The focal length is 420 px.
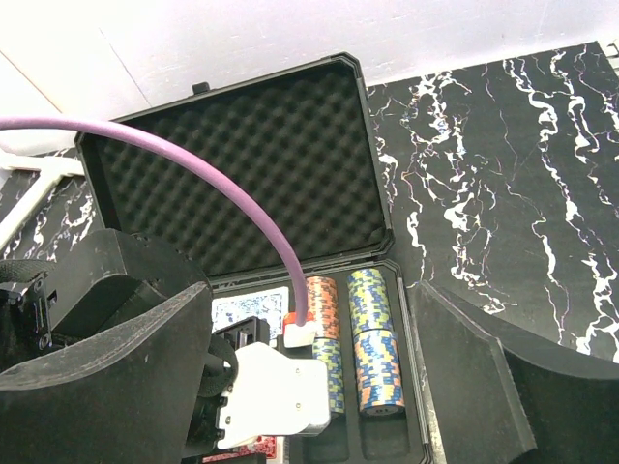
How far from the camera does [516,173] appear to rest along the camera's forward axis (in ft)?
1.697

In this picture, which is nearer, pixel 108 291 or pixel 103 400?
pixel 103 400

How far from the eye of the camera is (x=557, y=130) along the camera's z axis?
1.762 feet

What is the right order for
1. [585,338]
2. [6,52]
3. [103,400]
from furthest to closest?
1. [6,52]
2. [585,338]
3. [103,400]

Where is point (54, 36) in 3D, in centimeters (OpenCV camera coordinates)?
(-41.1, -31.6, 68.2)

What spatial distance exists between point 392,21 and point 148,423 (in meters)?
0.659

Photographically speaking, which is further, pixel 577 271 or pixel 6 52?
pixel 6 52

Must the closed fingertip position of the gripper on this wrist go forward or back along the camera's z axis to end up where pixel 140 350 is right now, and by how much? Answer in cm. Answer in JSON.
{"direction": "back", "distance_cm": 5.9}

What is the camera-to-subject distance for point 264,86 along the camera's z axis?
446 mm

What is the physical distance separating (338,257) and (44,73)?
649mm

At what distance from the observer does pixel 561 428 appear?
5.9cm

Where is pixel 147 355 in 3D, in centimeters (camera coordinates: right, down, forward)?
(-3.6, 2.7, 9.3)

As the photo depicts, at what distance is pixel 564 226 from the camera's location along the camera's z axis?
0.460 m

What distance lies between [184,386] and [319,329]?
29.4 centimetres

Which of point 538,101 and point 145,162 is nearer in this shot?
point 145,162

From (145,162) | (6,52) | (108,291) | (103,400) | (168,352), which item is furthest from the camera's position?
(6,52)

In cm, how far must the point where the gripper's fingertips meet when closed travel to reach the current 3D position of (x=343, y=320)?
27.9

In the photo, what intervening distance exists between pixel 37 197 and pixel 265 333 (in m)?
0.667

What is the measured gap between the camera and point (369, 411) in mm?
361

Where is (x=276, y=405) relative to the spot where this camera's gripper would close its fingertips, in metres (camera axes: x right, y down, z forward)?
(-0.021, 0.079, 0.090)

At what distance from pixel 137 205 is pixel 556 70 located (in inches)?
23.96

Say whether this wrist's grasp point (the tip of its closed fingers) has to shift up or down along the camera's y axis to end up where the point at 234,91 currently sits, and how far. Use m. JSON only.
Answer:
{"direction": "up", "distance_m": 0.169}

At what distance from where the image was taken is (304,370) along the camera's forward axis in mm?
252

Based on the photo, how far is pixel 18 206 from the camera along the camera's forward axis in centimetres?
75.8

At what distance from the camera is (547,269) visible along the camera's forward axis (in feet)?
1.437

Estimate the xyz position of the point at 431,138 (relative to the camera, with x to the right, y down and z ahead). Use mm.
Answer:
(174, -133, 594)

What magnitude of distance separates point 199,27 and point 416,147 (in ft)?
1.254
